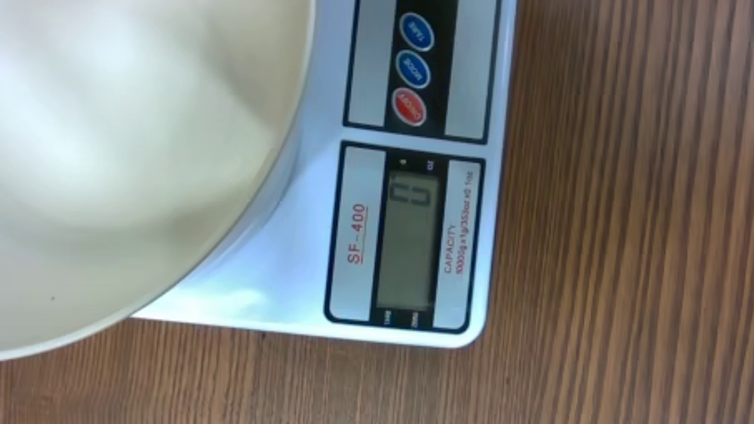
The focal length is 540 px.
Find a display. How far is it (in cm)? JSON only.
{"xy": [410, 223], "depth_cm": 20.4}
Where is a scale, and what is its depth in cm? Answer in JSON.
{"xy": [362, 265], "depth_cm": 20.2}
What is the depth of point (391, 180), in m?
0.202
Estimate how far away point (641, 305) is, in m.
0.223
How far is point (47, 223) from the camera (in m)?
0.181
